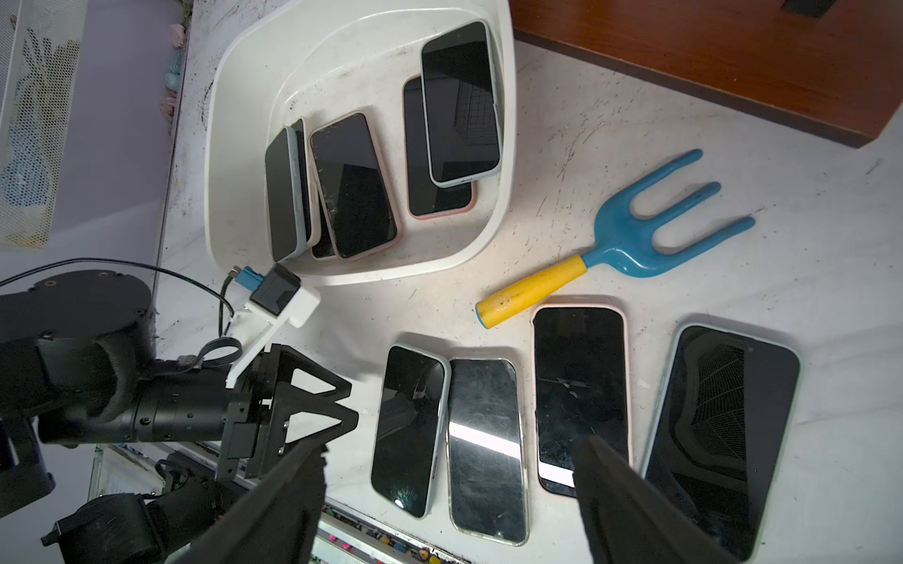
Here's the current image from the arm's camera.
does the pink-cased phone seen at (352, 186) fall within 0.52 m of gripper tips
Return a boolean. True
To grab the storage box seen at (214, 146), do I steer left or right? Pretty sure it's left.
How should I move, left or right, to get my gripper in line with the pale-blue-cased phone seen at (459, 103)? Right!
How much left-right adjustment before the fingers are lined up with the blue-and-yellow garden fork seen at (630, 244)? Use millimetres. For the blue-and-yellow garden fork seen at (630, 244): 148 mm to the right.
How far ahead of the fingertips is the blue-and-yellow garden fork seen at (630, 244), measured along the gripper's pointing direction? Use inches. It's 7.2 in.
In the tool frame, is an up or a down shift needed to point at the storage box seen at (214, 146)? To aim directly at the storage box seen at (214, 146), the end effector must shift, in its own frame, up.
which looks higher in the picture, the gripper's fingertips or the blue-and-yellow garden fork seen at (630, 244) The blue-and-yellow garden fork seen at (630, 244) is higher in the picture.
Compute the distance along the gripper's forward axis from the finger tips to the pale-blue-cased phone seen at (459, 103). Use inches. Approximately 11.9 in.
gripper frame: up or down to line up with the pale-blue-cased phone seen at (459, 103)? To aim directly at the pale-blue-cased phone seen at (459, 103), the end effector must shift, in its own frame, up.
